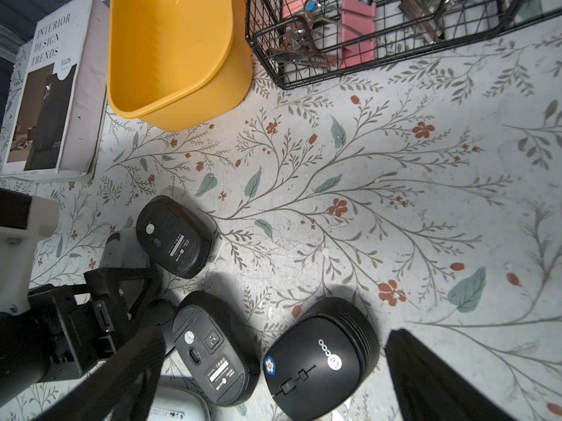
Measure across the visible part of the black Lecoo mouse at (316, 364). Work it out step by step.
True size ≈ 9.9 cm
Edges: (276, 404), (366, 316)
Size in pixels = √((366 - 276)² + (404 - 316)²) = 126 px
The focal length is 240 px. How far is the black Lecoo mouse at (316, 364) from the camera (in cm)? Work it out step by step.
Distance = focal length · true size / size in pixels = 240 · 9.9 / 126 = 18.9 cm
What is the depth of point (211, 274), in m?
0.26
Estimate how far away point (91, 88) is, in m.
0.35
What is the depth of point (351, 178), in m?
0.21
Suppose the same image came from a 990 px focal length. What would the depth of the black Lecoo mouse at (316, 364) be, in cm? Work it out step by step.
Distance = focal length · true size / size in pixels = 990 · 9.9 / 126 = 77.8 cm
